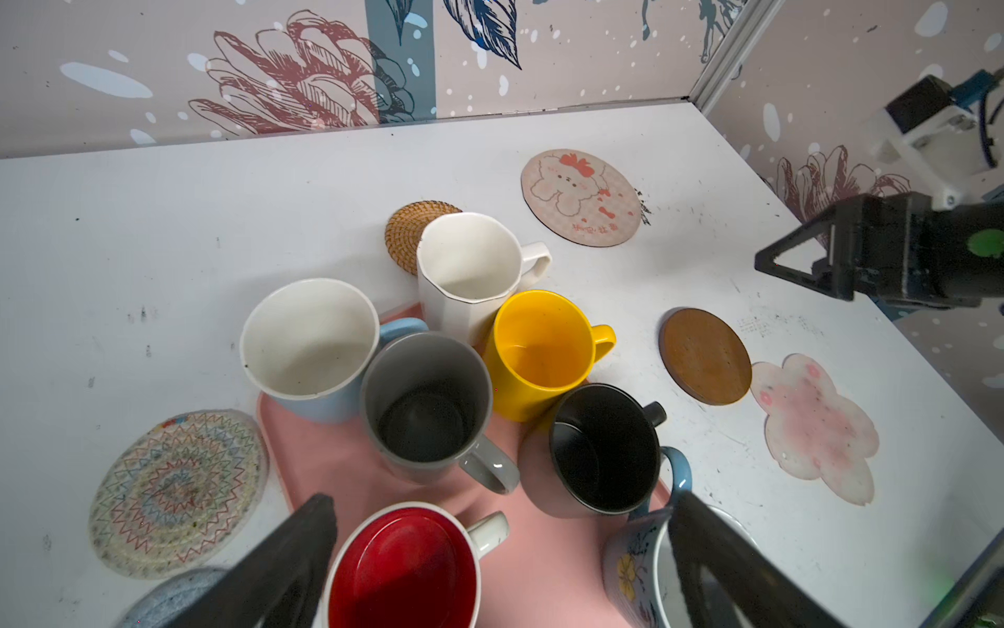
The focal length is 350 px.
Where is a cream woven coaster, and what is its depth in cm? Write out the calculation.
Location: (179, 492)
Opposite edges: (131, 445), (228, 542)
Size in pixels = √((228 − 131)² + (542 − 445)²) = 137 px
Actual size ≈ 10.3 cm
Distance from the camera = focal length × actual size / size in pixels = 350 × 10.3 / 137 = 26.3 cm
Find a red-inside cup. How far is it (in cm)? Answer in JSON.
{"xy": [401, 565], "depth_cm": 26.0}
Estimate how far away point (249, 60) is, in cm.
41.5
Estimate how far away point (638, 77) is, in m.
0.662
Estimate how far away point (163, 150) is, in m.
0.407
